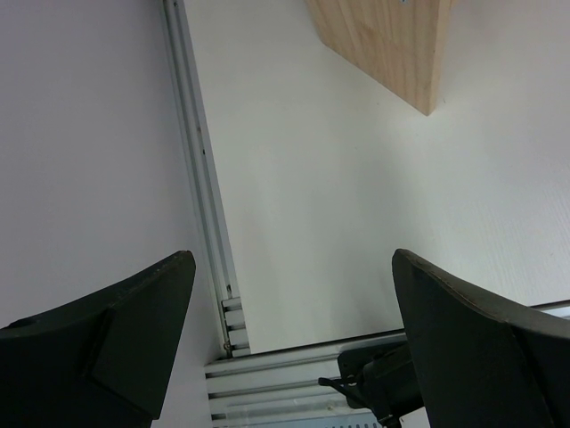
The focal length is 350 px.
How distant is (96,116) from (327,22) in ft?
1.069

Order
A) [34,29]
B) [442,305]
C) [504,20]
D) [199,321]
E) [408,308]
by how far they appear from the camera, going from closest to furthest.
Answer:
1. [442,305]
2. [408,308]
3. [34,29]
4. [504,20]
5. [199,321]

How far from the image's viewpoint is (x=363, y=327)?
1.512ft

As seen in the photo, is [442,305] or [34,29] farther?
[34,29]

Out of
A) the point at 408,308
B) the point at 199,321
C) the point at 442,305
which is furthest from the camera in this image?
the point at 199,321

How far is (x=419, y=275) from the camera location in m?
0.116

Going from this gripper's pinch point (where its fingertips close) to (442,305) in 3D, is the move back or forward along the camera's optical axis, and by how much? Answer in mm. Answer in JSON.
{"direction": "back", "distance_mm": 52}

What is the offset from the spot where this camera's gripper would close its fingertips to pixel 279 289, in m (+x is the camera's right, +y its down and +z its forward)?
(-0.016, 0.089, 0.356)

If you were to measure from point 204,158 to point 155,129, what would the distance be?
8.9cm

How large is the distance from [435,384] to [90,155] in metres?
0.458

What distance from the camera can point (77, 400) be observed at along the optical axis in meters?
0.074

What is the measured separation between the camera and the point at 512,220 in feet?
1.364

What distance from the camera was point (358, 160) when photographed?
0.487 metres

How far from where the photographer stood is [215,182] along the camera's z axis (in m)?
0.573

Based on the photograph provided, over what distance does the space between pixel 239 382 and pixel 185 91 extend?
0.491 m

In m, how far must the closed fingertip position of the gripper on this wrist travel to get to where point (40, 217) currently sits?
0.329

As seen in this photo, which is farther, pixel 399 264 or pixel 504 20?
pixel 504 20

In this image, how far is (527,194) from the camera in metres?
0.413

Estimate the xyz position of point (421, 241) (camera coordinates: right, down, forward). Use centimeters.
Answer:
(17.1, 3.4, 44.8)

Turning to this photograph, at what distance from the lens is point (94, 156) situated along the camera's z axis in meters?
0.439

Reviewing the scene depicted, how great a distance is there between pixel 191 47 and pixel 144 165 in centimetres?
24.7

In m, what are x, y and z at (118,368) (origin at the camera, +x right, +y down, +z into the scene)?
(-0.044, 0.040, 0.088)

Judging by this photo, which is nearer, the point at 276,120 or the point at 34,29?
the point at 34,29

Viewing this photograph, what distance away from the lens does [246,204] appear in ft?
1.765

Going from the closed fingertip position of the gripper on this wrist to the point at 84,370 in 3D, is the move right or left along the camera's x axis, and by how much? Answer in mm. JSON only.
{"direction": "left", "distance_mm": 46}

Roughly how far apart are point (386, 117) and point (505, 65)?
0.155 meters

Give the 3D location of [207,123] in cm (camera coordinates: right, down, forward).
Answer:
(-13.9, -15.4, 58.7)
